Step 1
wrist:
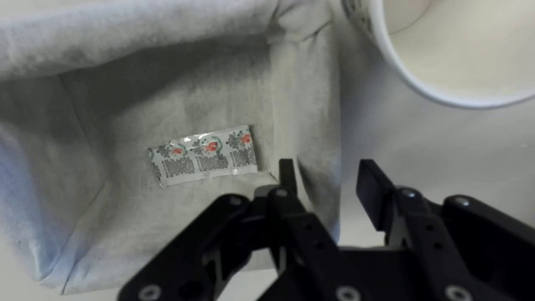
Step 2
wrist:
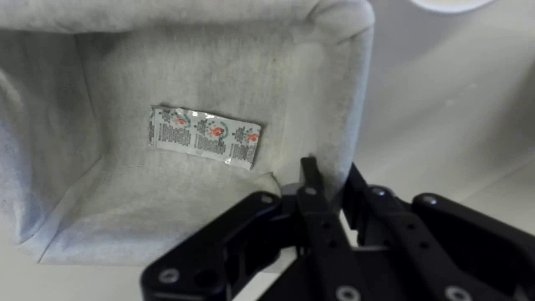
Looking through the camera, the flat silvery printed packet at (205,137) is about 23.5 cm away.
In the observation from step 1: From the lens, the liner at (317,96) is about 13.2 cm away.
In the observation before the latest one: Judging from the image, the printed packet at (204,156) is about 7.3 cm long.
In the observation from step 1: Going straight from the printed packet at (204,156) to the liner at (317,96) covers 11.2 cm.
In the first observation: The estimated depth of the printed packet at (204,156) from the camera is 21.8 cm.
